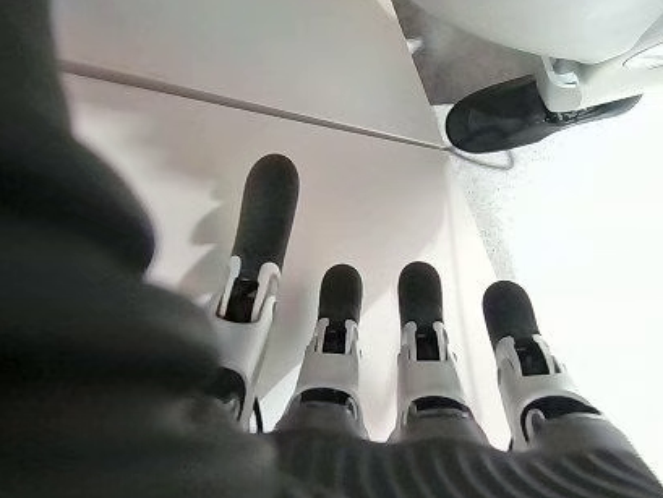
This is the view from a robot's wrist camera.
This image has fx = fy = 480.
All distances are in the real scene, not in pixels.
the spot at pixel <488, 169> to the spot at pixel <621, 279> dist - 18.0cm
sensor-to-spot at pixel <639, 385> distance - 49.7cm
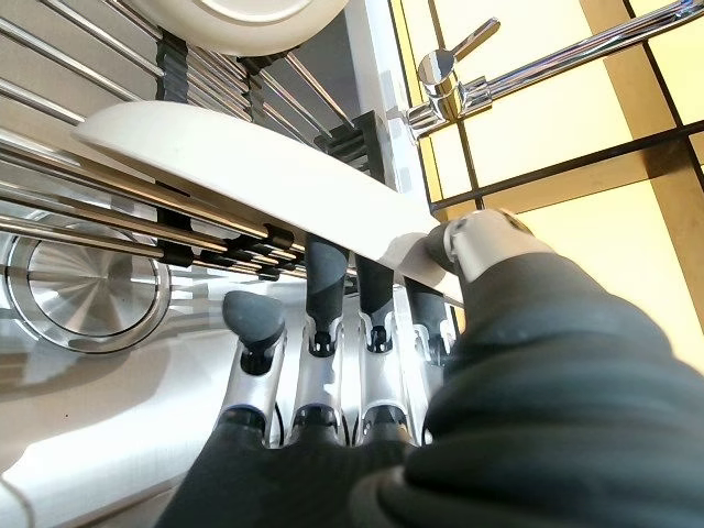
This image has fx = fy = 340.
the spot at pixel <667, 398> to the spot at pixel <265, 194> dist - 7.9cm
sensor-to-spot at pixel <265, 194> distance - 8.3cm
